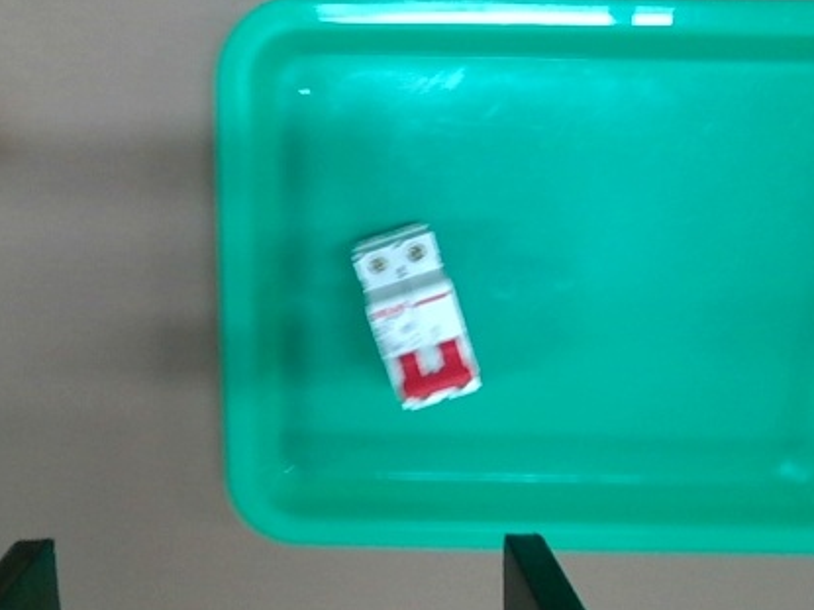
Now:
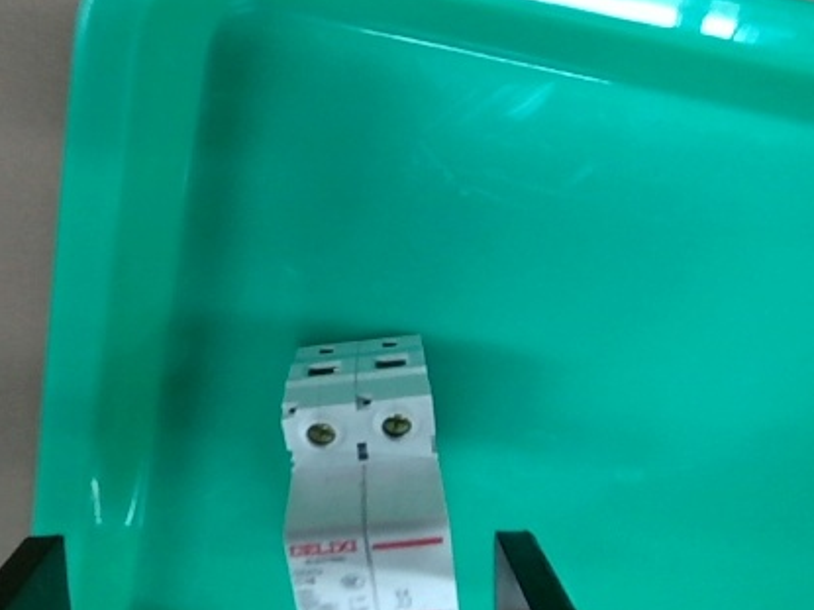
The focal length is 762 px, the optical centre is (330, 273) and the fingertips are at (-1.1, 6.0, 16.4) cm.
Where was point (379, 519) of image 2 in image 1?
[415, 292]
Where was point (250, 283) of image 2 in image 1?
[323, 210]
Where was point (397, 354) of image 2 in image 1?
[411, 227]
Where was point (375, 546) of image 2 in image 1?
[416, 303]
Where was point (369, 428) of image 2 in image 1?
[402, 258]
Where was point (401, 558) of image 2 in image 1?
[430, 308]
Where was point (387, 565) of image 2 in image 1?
[424, 314]
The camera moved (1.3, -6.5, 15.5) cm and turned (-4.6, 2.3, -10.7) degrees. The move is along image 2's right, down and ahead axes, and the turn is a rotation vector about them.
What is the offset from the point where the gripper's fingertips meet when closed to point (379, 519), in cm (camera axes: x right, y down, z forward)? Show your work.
Same point in image 1: (415, 292)
Lens distortion: small
Without the rotation = (415, 292) rotated by (4.6, -2.3, 10.7) degrees = (385, 244)
Parallax in y = 244 - 519 = -275 px
Pixels from centre = 244 - 273 = -29 px
Depth = (focal length * move down - pixels from centre * move ahead) / parallax = (762 * (-6.5) - (-29) * 15.5) / (-275) = (-4953 - (-449.5)) / (-275) = -4503.5 / (-275) = 16.4 cm
Right of the camera = (x - centre x) * depth / focal length = (379 - 330) * 16.4 / 762 = 1.1 cm
Down from the camera = (y - centre y) * depth / focal length = (519 - 273) * 16.4 / 762 = 5.3 cm
From the fingertips = (right, down, depth) - fingertips = (1.1, 5.3, 16.4) - (-1.1, 6.0, 16.4) = (2.2, -0.7, 0.0) cm
Would the fingertips close on that exact spot? maybe
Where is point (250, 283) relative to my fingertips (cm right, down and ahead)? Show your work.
Same point in image 1: (323, 210)
Lens distortion: small
Without the rotation = (323, 210) rotated by (4.6, -2.3, 10.7) degrees = (310, 145)
Parallax in y = 145 - 283 = -138 px
Pixels from centre = 145 - 273 = -128 px
Depth = (focal length * move down - pixels from centre * move ahead) / parallax = (762 * (-6.5) - (-128) * 15.5) / (-138) = (-4953 - (-1984)) / (-138) = -2969 / (-138) = 21.5 cm
Right of the camera = (x - centre x) * depth / focal length = (250 - 330) * 21.5 / 762 = -2.3 cm
Down from the camera = (y - centre y) * depth / focal length = (283 - 273) * 21.5 / 762 = 0.3 cm
From the fingertips = (right, down, depth) - fingertips = (-2.3, 0.3, 21.5) - (-1.1, 6.0, 16.4) = (-1.2, -5.7, 5.1) cm
Would the fingertips close on that exact spot? no
